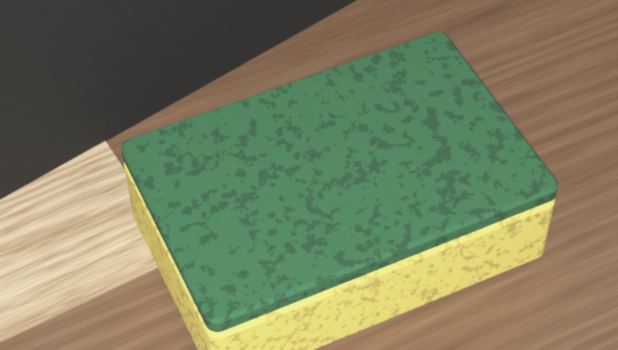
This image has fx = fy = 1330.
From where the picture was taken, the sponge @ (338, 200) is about 36.0 cm away.
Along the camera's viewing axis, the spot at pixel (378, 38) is 44.7 cm out.
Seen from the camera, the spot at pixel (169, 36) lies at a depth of 40.6 cm.
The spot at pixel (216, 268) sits 34.6 cm from the camera.
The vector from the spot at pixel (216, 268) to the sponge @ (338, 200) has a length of 3.9 cm.
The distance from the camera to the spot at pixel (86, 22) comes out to 37.9 cm.
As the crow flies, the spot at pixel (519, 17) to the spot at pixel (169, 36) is 12.4 cm.
